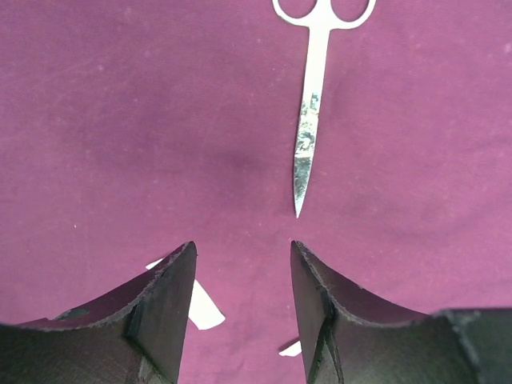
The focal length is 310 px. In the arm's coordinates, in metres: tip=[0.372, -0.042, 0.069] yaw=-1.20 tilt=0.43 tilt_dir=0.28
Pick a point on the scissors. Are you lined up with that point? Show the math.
Scissors: at (321, 20)
Spot straight below the gripper: (243, 198)
Offset right in the picture: about 0.041 m
Offset up in the picture: about 0.101 m
Picture right, in the arm's axes = (cos(yaw), sin(yaw)) = (cos(-1.20), sin(-1.20)) = (0.362, -0.932)
Picture up, in the arm's axes = (-sin(yaw), cos(yaw)) = (0.932, 0.362)
Move = offset right * picture right + offset up * picture up = 0.041 * (0.362, -0.932) + 0.101 * (0.932, 0.362) = (0.109, -0.002) m
Goal = tip + move = (0.372, -0.042) + (0.109, -0.002) = (0.481, -0.044) m
Length of the move = sqrt(0.109^2 + (-0.002)^2) = 0.109 m
Lined up (within 0.02 m)? 0.109 >= 0.02, so no
